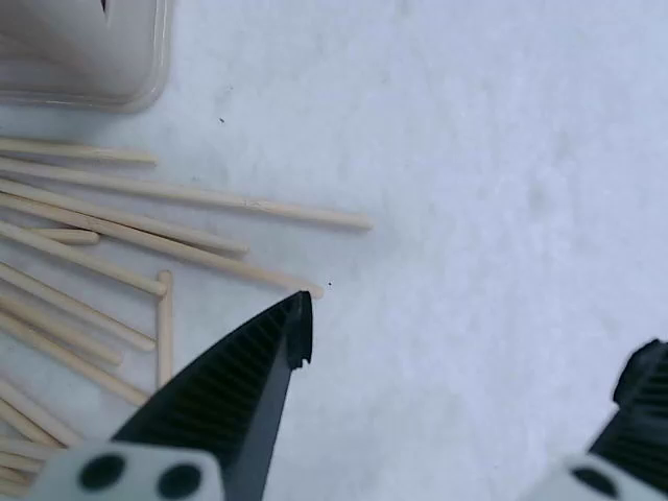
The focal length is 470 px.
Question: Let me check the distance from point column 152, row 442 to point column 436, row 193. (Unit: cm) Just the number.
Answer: 14.6

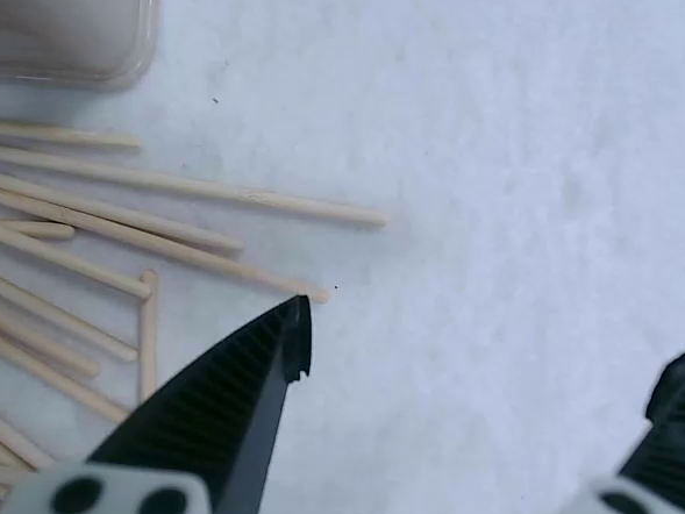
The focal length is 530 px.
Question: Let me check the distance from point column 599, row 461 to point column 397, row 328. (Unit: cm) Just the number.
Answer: 8.5

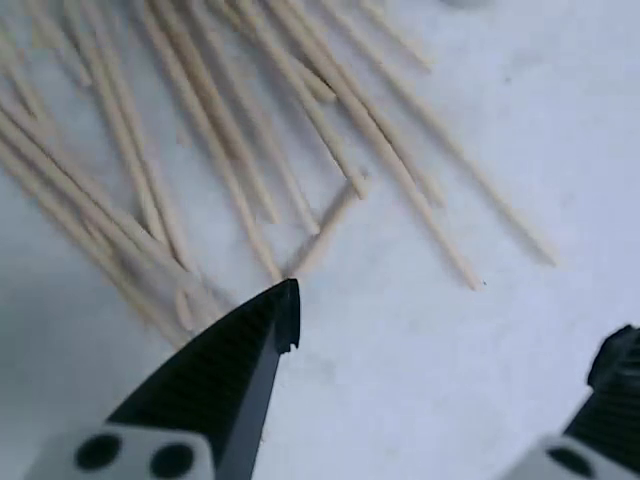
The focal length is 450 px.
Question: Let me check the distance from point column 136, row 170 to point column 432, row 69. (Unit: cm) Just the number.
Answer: 12.4

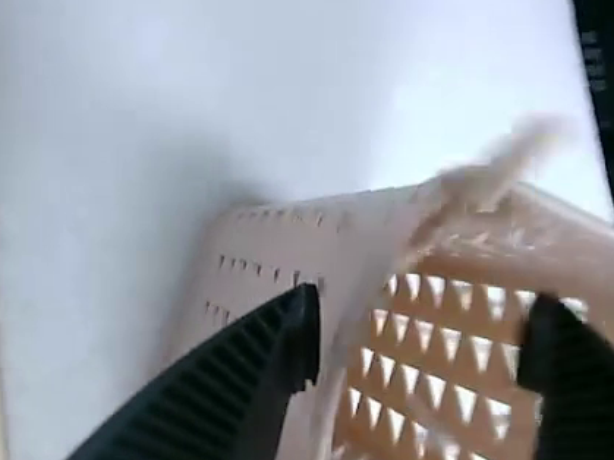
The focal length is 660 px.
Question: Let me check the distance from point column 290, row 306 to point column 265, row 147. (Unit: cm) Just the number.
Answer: 18.4

